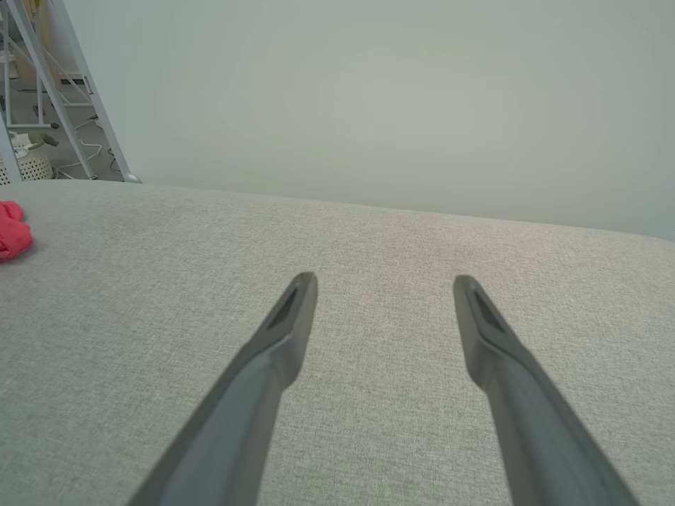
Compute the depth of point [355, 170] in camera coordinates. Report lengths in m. Approx. 0.652 m
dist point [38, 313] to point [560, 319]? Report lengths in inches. Approx. 17.4 in
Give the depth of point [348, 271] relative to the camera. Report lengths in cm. Approx. 33.4 cm
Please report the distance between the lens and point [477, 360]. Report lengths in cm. Approx. 8.2 cm
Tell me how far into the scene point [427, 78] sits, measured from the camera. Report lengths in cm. Approx. 51.9 cm
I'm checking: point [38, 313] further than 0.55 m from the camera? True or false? False
